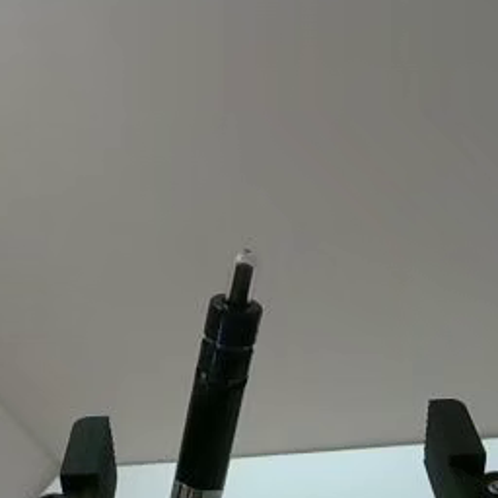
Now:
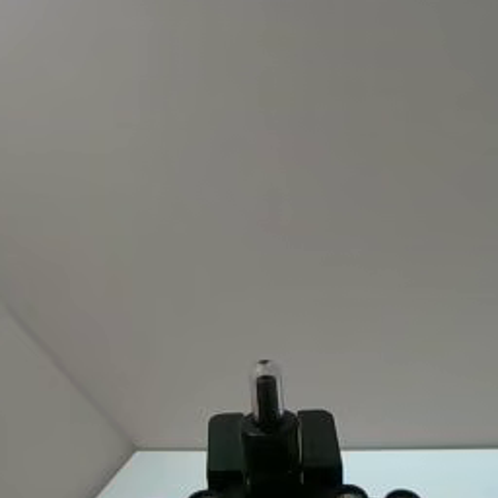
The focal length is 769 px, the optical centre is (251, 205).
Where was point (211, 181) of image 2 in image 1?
[138, 195]
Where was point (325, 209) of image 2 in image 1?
[249, 220]
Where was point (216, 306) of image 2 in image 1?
[142, 318]
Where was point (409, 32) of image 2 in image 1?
[326, 53]
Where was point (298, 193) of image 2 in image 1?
[223, 205]
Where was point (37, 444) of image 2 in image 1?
out of view
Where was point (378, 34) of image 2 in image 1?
[298, 55]
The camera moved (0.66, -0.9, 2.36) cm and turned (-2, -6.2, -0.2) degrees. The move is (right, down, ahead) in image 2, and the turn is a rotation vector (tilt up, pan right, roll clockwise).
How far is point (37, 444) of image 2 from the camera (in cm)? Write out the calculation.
Same point in image 1: out of view, so can't triangulate
Estimated depth ≈ 80.2 cm
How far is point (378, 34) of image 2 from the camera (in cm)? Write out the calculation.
Same point in image 1: (298, 55)
Lens distortion: small
With the camera's turn undone = (298, 55) rotated by (2, 6.2, 0.2) degrees = (384, 25)
Parallax in y = 25 - 34 = -9 px, too small to triangulate
Estimated depth ≈ 34.1 cm
